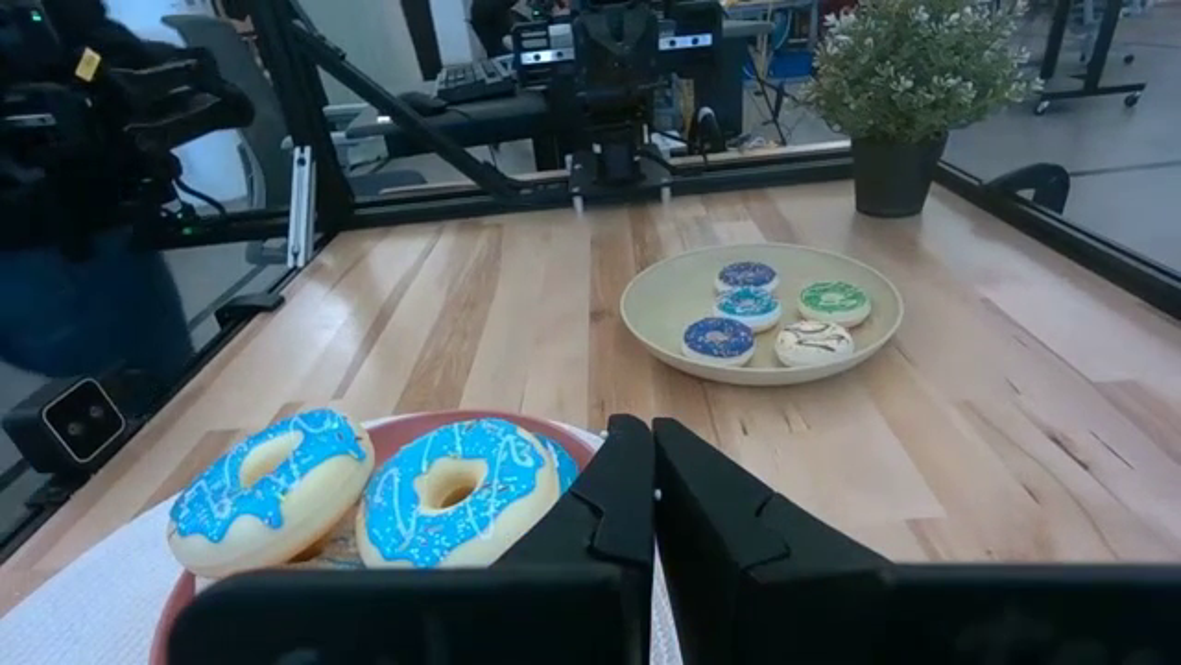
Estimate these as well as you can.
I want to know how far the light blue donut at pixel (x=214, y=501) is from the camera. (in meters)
I'd estimate 0.230 meters.
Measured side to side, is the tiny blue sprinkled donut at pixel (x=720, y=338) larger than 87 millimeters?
No.
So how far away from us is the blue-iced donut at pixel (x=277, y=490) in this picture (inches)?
That's 9.0 inches.
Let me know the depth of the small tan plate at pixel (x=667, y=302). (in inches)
Approximately 19.0 inches.
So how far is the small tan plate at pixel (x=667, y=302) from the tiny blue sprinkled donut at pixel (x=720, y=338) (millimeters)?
About 84 millimeters, straight-line.
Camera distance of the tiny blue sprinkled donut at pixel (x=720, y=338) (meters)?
It's roughly 0.410 meters from the lens.
